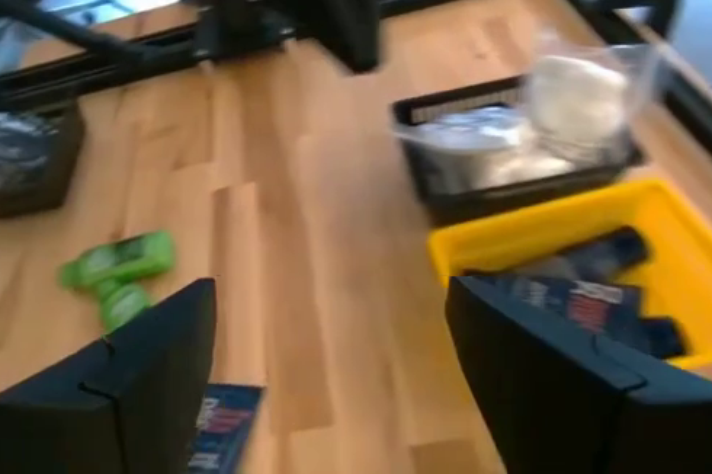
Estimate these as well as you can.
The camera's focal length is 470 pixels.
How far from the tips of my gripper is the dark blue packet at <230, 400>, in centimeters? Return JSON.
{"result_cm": 24.7}
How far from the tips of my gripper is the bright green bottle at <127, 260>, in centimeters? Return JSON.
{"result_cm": 32.1}
